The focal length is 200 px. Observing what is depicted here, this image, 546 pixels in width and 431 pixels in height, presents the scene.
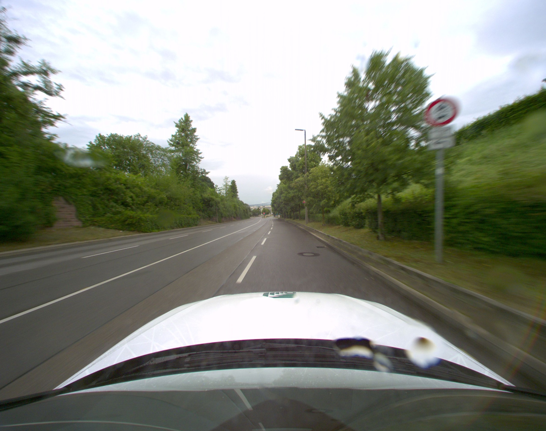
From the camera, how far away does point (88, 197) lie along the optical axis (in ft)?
50.0

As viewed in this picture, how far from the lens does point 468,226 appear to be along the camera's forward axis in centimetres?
492

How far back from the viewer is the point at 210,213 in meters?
37.7

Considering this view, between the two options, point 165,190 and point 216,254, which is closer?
point 216,254

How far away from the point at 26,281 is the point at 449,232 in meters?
10.7

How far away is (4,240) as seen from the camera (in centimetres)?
922

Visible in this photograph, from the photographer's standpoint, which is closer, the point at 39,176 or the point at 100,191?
the point at 39,176

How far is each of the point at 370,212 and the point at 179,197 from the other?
2043 cm

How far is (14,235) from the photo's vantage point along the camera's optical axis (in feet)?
32.1

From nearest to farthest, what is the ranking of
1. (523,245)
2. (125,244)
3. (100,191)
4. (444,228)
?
(523,245), (444,228), (125,244), (100,191)

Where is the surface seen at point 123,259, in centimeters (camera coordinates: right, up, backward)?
(-542, -159, -723)

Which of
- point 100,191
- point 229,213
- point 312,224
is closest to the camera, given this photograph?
point 100,191

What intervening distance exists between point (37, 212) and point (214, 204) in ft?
94.7

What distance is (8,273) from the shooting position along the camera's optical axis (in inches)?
216

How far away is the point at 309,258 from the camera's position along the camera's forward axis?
7.16 metres

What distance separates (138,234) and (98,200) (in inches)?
165

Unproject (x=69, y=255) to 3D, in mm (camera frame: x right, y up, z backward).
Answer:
(-8094, -1586, -7965)

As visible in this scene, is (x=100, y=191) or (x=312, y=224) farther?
(x=312, y=224)

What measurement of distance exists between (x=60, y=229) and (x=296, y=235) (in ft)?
48.3

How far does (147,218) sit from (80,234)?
16.5 feet

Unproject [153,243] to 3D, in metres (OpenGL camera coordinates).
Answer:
(-6.85, -1.61, -11.38)

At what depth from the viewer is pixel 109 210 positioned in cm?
1600

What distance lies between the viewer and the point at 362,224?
11999 mm
